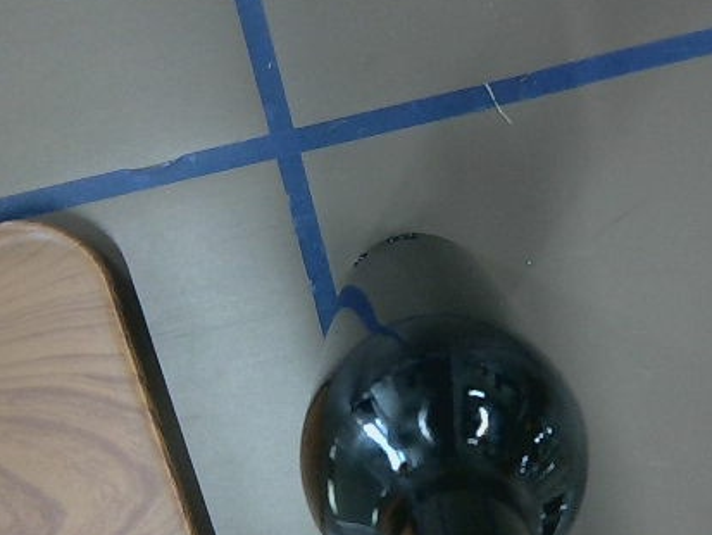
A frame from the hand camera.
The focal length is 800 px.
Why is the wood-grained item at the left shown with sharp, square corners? It isn't; its visible corner is rounded
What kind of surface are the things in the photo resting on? A plain grey surface marked with tape
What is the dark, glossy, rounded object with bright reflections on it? A dark glass bottle
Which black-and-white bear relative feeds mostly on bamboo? The giant panda
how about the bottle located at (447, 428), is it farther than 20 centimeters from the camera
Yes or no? no
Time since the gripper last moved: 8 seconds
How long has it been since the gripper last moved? It has been 8 seconds since the gripper last moved.
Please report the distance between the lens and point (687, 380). 35.1 centimeters
